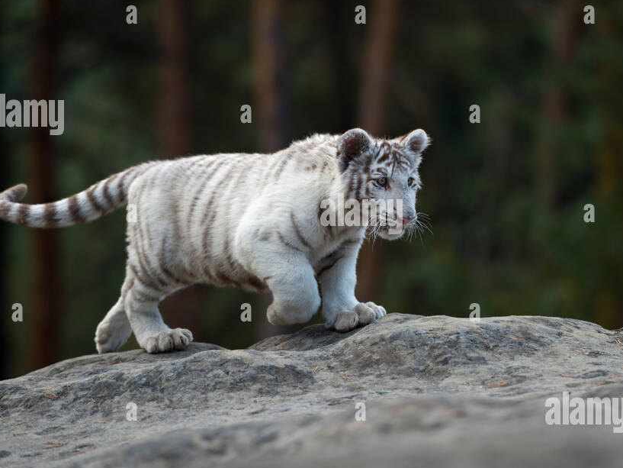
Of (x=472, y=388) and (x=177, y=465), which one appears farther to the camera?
(x=472, y=388)

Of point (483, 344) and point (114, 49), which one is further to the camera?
point (114, 49)

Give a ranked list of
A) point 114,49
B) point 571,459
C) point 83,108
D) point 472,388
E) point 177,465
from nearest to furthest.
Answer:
point 571,459, point 177,465, point 472,388, point 114,49, point 83,108

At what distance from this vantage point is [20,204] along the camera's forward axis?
628 cm

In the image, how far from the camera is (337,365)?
4897mm

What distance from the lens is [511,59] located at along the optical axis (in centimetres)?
2107

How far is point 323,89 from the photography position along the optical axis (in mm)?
19132

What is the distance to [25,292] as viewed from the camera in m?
19.5

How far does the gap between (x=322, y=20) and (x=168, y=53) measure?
481cm

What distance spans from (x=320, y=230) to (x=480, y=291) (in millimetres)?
10696

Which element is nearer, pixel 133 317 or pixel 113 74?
pixel 133 317

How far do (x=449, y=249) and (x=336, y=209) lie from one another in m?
10.9

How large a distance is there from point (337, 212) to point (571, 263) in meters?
8.44

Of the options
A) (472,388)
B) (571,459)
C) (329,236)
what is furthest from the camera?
(329,236)

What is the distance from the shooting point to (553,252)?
1344 cm

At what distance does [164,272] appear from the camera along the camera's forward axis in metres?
5.99

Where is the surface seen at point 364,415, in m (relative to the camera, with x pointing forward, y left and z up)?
(3.52, -0.18, -0.61)

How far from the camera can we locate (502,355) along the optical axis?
4.73 meters

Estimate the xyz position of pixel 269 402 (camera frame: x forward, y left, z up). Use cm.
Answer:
(441, 18, -71)

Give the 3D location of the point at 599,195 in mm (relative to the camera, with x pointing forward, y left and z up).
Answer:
(13185, -3672, 487)

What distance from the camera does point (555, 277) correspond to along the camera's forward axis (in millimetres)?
14286

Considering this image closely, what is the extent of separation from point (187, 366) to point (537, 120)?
10822mm

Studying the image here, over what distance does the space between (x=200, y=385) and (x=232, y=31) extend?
15.3m
